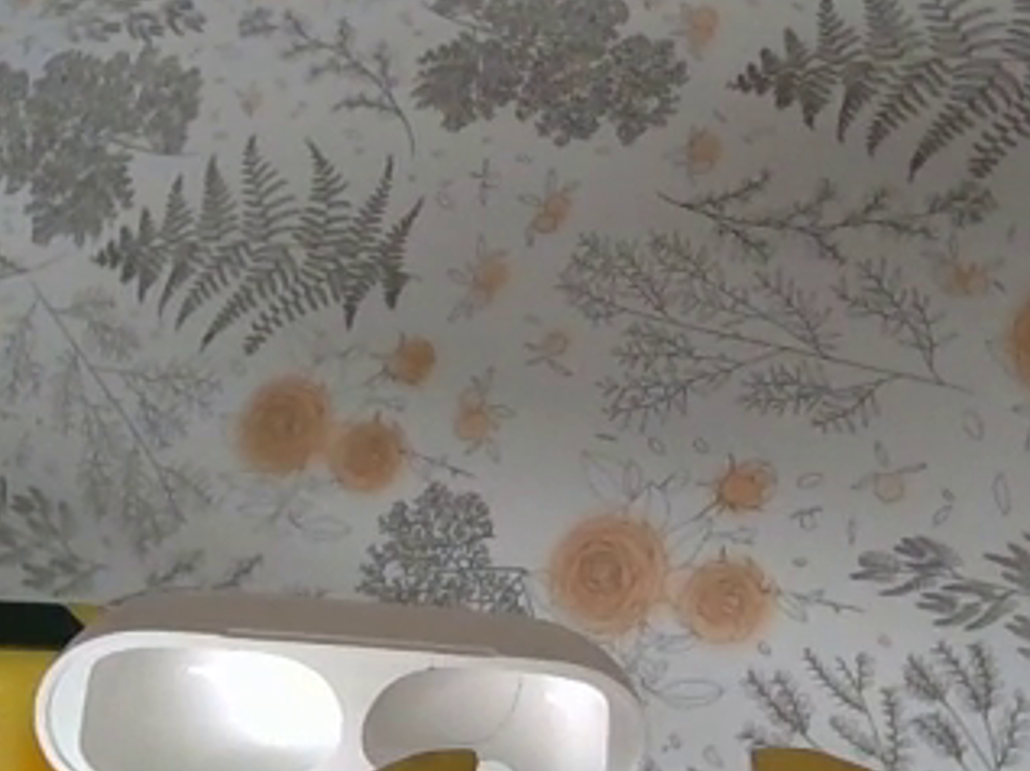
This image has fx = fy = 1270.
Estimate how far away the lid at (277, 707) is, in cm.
12.2
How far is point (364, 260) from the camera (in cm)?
51.0
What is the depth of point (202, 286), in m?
0.53
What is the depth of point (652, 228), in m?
0.47
